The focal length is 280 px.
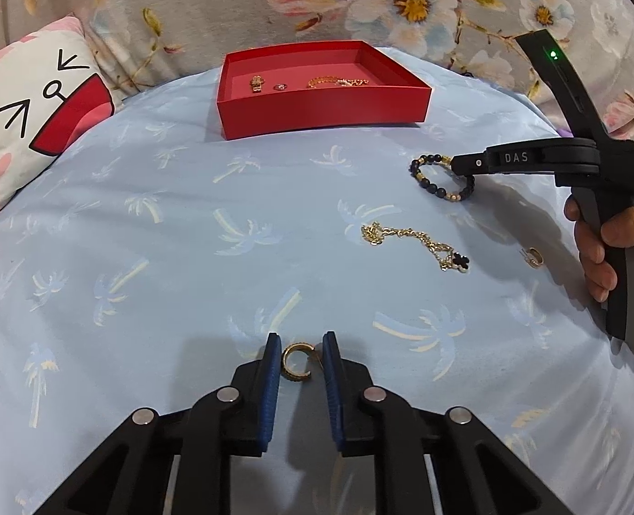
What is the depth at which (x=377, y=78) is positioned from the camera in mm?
385

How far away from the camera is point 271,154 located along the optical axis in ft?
0.83

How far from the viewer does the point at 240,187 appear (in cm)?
21.4

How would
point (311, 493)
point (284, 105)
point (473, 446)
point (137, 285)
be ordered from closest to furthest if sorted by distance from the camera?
1. point (473, 446)
2. point (311, 493)
3. point (137, 285)
4. point (284, 105)

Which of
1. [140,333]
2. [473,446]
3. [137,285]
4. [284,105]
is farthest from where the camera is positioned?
[284,105]

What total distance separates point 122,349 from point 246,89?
393 millimetres

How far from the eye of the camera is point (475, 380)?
0.376ft

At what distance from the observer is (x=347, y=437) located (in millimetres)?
63

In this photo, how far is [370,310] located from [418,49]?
547mm

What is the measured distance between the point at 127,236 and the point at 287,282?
5.10 inches

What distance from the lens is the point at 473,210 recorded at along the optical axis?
0.671 ft

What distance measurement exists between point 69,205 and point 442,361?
345 millimetres

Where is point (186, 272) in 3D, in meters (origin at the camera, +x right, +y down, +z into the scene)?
(-0.077, 0.009, 0.155)

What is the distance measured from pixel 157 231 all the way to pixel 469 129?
385mm

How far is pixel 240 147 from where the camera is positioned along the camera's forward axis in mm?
263

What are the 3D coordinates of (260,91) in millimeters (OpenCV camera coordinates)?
(-79, -244, 355)

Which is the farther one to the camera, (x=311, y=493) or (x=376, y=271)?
(x=376, y=271)

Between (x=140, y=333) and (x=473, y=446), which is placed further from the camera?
(x=140, y=333)

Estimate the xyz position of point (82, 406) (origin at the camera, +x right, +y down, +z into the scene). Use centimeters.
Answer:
(-12.2, 7.8, 9.3)

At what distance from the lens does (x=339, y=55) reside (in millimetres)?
413

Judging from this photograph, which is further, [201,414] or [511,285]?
[511,285]

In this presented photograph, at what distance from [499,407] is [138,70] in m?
0.71

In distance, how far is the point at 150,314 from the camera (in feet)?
0.44
